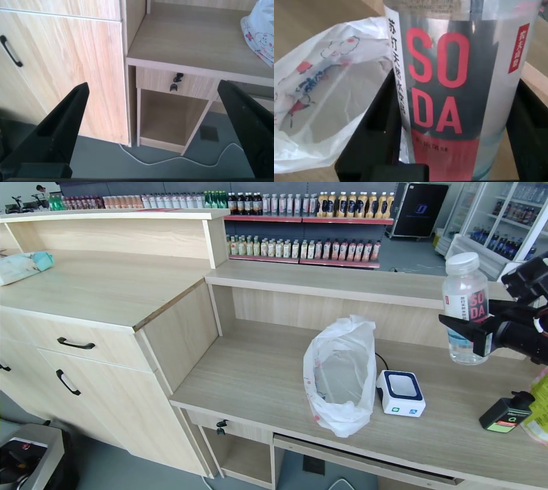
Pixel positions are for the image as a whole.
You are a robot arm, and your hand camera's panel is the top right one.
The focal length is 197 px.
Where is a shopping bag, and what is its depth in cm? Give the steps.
Position in the image: (312, 104)
Endpoints: (304, 42), (324, 166)
Apparent size = √((324 − 304)² + (166 − 42)²) = 126 px
Actual size ≈ 24.1 cm
Distance from the camera = focal length × actual size / apparent size = 197 × 24.1 / 126 = 37.7 cm
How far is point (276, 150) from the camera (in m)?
0.28
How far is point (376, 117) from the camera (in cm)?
9.4
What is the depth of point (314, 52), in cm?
41.5
